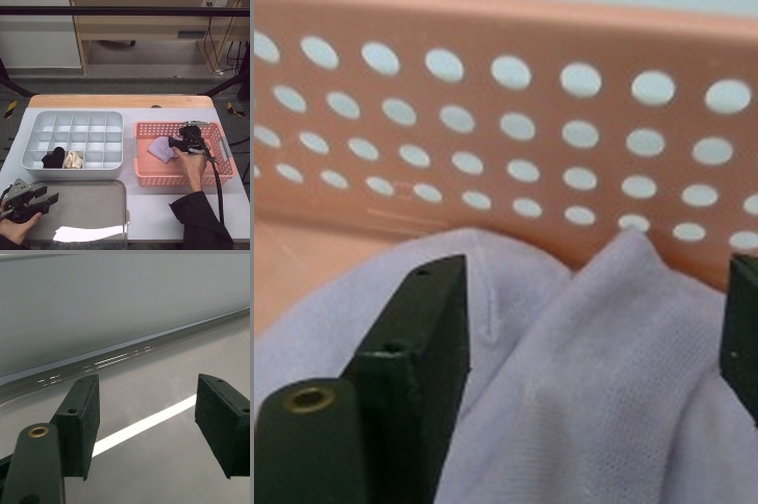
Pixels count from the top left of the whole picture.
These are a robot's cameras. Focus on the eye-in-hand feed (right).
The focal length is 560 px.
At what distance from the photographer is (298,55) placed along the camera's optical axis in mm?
132

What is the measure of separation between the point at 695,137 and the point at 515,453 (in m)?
0.08

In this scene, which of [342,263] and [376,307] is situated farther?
[342,263]

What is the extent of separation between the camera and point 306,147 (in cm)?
16.1

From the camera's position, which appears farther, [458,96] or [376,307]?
[376,307]

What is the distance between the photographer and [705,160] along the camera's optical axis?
0.407ft

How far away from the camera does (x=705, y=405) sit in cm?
13.3

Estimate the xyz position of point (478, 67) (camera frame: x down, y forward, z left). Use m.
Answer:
(-0.039, 0.121, 0.005)

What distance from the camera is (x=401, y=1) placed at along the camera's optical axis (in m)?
0.11

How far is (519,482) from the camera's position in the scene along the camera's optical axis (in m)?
0.12

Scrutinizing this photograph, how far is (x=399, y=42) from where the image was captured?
121 millimetres

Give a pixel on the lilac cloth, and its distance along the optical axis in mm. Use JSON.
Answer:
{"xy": [587, 428], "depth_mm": 125}

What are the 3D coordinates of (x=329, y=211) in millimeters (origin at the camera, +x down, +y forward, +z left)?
(-13, 186, 57)

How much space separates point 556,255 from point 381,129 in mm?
62

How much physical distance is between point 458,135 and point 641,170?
0.150 ft

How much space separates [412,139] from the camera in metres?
0.15

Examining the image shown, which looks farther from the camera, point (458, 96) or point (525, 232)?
point (525, 232)

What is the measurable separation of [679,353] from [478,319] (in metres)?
0.05
